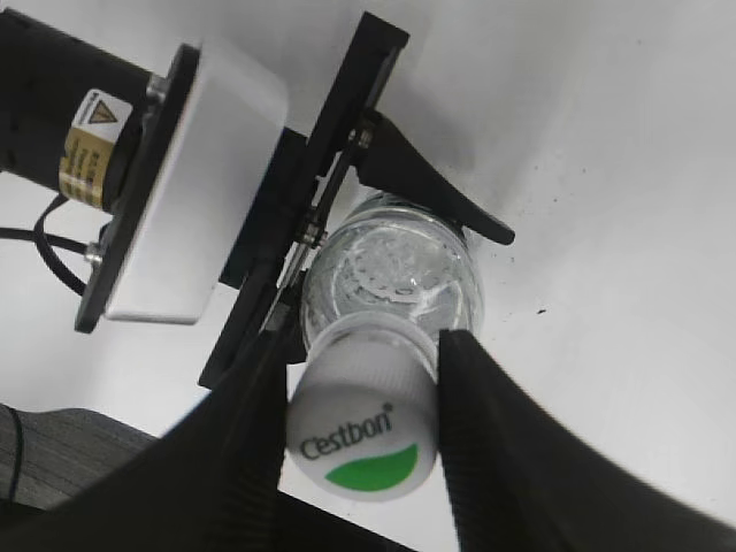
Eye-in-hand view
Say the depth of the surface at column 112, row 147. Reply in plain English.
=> It's roughly 188 mm from the lens.
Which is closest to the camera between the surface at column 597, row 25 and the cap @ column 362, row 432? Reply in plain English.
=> Pretty sure it's the cap @ column 362, row 432.
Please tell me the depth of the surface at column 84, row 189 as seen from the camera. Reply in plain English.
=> Close to 196 mm.
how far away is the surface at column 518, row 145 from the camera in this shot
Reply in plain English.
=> Around 262 mm.
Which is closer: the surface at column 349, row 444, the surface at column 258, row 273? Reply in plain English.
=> The surface at column 349, row 444, it seems.
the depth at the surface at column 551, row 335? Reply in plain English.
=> 282 mm, roughly.
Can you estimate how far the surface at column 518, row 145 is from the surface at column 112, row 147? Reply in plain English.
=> ~171 mm
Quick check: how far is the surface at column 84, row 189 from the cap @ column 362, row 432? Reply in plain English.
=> Best guess: 144 mm.
